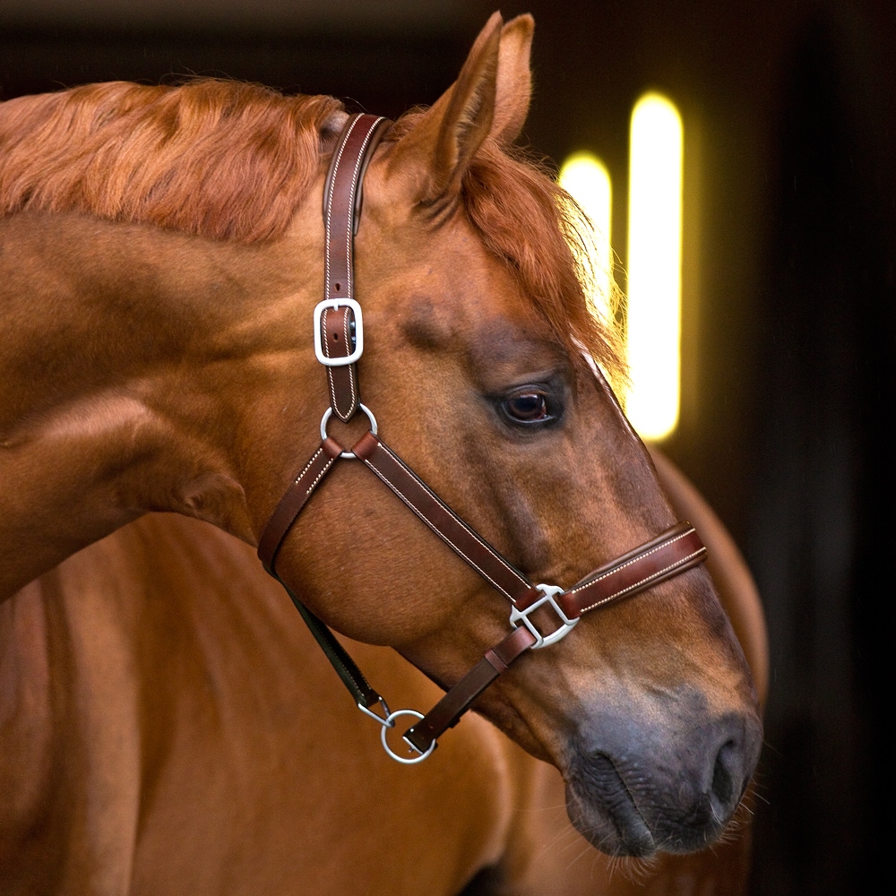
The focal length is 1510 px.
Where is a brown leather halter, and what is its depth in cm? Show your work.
Position in the image: (419, 495)
Endpoints: (339, 142), (509, 666)
Apparent size = √((509 − 339)² + (666 − 142)²) = 551 px
True size ≈ 46.3 cm
Depth = focal length × true size / apparent size = 1510 × 46.3 / 551 = 126.9 cm
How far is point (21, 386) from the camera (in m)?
1.274
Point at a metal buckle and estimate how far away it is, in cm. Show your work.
Position in the image: (535, 607)
Endpoints: (542, 584), (545, 646)
Apparent size = √((545 − 542)² + (646 − 584)²) = 62 px
True size ≈ 5.3 cm
Depth = focal length × true size / apparent size = 1510 × 5.3 / 62 = 129.1 cm
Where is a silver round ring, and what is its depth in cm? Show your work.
Position in the image: (330, 414)
Endpoints: (321, 431), (375, 420)
Apparent size = √((375 − 321)² + (431 − 420)²) = 55 px
True size ≈ 4.6 cm
Depth = focal length × true size / apparent size = 1510 × 4.6 / 55 = 126.3 cm
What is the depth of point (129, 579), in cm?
153.1
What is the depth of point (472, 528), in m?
1.262
